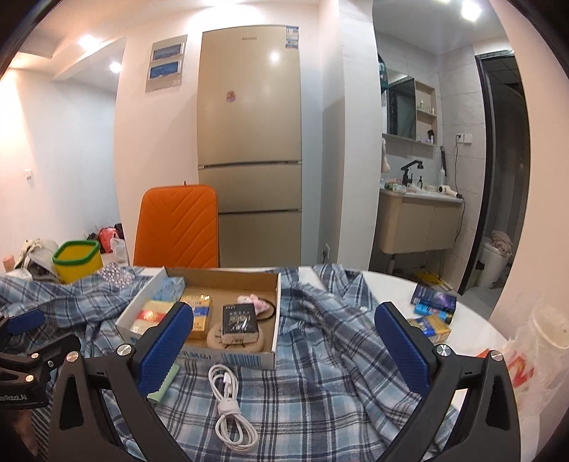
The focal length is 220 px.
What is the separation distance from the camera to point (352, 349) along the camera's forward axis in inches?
9.67

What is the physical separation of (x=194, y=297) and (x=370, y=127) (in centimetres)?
120.0

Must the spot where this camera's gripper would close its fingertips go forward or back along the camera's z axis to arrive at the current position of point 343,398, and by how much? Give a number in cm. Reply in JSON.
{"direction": "forward", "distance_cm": 5.6}

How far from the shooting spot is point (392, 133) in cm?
140.9

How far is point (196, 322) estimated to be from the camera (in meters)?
0.291

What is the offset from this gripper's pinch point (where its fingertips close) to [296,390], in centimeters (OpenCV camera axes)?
(1.2, 13.4, 7.6)

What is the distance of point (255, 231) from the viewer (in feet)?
3.662

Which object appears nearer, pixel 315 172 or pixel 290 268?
pixel 290 268

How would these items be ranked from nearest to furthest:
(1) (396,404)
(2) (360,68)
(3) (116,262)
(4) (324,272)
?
(1) (396,404), (4) (324,272), (2) (360,68), (3) (116,262)

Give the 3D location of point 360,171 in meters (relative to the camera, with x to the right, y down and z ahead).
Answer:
(0.429, -0.386, 1.133)

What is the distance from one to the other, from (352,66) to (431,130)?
3.450ft

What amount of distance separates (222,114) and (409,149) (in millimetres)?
1497

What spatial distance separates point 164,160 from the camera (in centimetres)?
137.3

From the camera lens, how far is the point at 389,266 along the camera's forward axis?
69.69 inches

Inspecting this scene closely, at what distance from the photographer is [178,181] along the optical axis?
1.444 m

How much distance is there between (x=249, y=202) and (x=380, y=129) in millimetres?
856

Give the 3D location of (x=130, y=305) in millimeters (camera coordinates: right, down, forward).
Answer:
(-246, 106, 275)

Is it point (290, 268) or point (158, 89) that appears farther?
point (158, 89)

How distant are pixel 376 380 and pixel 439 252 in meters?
2.032

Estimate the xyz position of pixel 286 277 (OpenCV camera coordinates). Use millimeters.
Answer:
(5, 80, 467)

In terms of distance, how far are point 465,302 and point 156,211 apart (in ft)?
7.213

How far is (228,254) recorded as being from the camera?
45.01 inches

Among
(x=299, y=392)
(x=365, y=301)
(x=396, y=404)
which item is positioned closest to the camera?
(x=396, y=404)

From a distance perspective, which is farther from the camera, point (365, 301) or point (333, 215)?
point (333, 215)

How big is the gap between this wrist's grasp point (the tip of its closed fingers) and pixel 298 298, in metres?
0.249

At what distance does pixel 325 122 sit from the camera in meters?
1.340

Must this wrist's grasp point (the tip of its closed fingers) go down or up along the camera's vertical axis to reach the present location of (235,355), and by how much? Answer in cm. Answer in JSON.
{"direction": "down", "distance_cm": 10.0}
